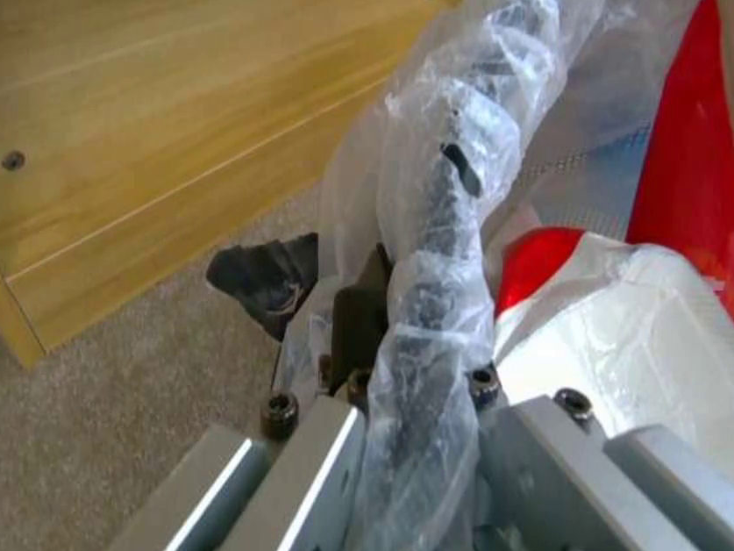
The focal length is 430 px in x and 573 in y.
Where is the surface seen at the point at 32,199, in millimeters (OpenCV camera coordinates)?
(-233, -40, 288)

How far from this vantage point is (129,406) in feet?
1.107

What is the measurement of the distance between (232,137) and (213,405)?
0.174m

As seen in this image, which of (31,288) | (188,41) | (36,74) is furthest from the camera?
(188,41)

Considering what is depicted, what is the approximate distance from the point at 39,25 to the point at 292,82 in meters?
0.216

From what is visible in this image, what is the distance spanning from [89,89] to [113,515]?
25.3 centimetres

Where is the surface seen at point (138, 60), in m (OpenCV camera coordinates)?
(-0.201, -0.142, 0.369)

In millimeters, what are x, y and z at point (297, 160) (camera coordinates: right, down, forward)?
(-70, -87, 432)

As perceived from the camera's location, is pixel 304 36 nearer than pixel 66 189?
No

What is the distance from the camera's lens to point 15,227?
27.7cm

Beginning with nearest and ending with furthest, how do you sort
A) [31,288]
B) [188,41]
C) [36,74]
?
[31,288]
[36,74]
[188,41]

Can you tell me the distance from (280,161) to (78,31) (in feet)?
0.624

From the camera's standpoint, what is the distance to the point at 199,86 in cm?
37.9

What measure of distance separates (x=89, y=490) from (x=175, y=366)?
0.091 m

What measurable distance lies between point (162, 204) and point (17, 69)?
14.3 cm

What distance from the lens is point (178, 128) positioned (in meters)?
0.353

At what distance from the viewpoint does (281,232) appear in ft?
1.441

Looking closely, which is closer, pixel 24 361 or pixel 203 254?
pixel 24 361

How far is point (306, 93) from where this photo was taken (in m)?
0.422

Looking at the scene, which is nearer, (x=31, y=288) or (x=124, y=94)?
(x=31, y=288)

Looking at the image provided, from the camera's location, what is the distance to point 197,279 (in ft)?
1.304

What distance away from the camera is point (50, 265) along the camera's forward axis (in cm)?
28.2

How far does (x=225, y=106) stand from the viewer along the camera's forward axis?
0.380 meters
